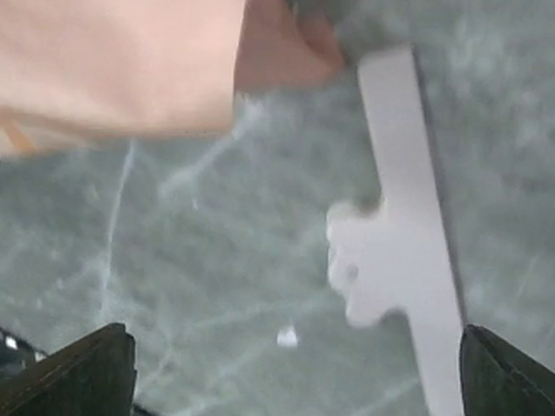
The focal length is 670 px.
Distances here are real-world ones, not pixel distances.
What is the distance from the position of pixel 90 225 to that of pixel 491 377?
21.7cm

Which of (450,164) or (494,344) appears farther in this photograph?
(450,164)

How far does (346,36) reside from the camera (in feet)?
0.794

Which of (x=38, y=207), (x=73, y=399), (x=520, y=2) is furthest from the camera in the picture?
(x=38, y=207)

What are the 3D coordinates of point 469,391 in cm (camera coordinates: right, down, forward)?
(3.9, 3.7, 13.1)

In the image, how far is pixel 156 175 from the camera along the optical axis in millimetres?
278

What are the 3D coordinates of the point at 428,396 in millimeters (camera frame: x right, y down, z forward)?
(64, 79, 272)

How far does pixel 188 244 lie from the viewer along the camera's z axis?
283 mm

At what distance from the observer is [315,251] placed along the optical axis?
0.882 feet

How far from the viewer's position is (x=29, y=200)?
0.298 meters

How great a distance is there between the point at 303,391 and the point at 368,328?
44 mm

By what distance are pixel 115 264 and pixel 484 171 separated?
6.35 inches

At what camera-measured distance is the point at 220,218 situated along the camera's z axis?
27.6cm

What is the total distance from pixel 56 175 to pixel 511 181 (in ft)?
0.613

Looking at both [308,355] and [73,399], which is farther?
[308,355]

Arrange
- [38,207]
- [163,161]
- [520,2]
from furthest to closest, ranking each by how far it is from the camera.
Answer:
1. [38,207]
2. [163,161]
3. [520,2]

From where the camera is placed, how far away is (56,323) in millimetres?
315

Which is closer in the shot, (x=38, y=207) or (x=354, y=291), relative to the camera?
(x=354, y=291)

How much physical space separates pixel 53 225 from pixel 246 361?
0.104 m

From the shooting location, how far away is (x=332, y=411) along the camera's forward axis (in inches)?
11.36

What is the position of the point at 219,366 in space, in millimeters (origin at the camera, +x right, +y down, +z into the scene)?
(-26, 71, 297)

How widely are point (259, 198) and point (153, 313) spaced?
7.6cm

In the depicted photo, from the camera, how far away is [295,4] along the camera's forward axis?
0.800 feet
